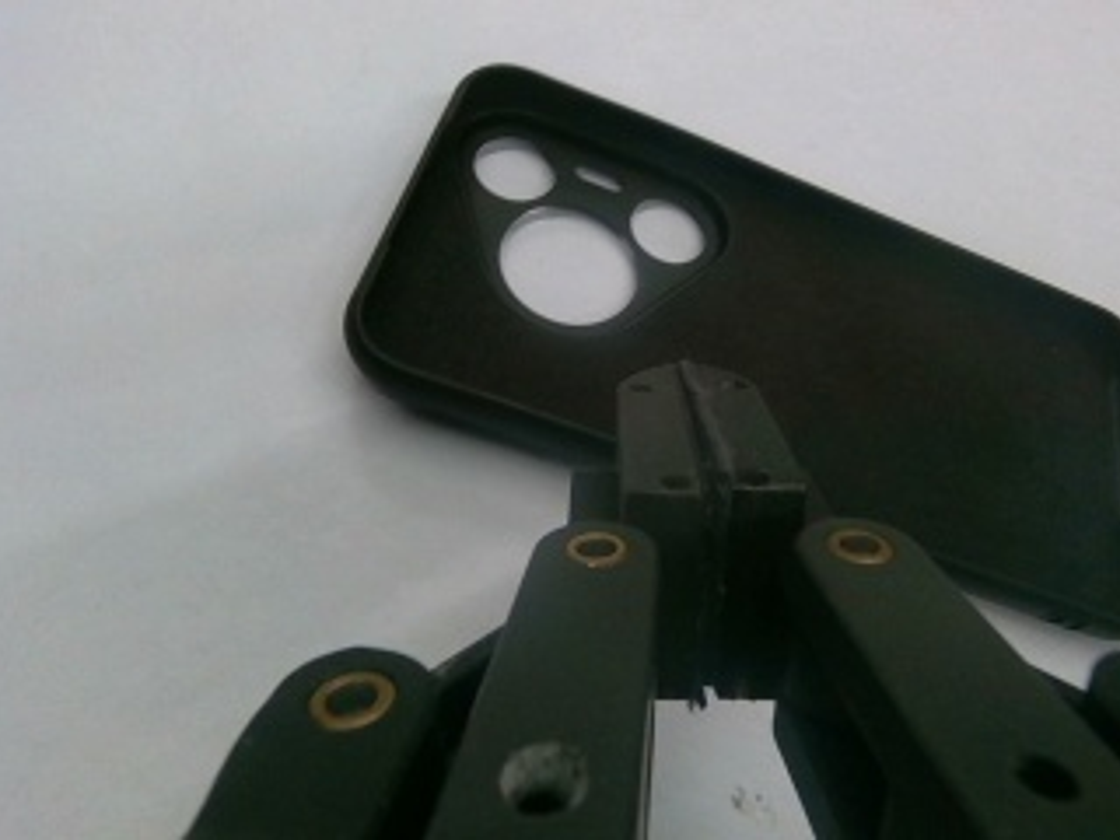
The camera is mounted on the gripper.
Question: Please report the distance between the lens and the cut-out at <561, 257>.
Answer: 160 mm

Question: Is the cut-out at <561, 257> small enough across to fit a 40 mm opening? True or false?
Answer: true

